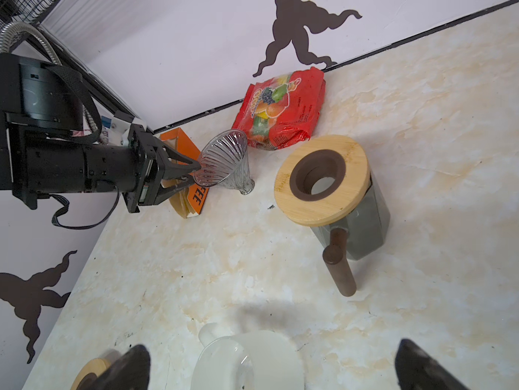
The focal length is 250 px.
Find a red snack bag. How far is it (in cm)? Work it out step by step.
Pixel: (278, 117)
Edge pixels: (232, 126), (323, 99)
Size in pixels = √((323 - 232)² + (126 - 99)²) = 95 px
Physical size ≈ 18.7 cm
Depth = focal length · physical size / size in pixels = 250 · 18.7 / 95 = 49.2 cm
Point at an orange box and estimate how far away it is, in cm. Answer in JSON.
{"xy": [189, 200], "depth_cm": 47.4}
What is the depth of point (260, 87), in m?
0.514
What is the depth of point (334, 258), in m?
0.221
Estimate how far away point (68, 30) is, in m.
0.621
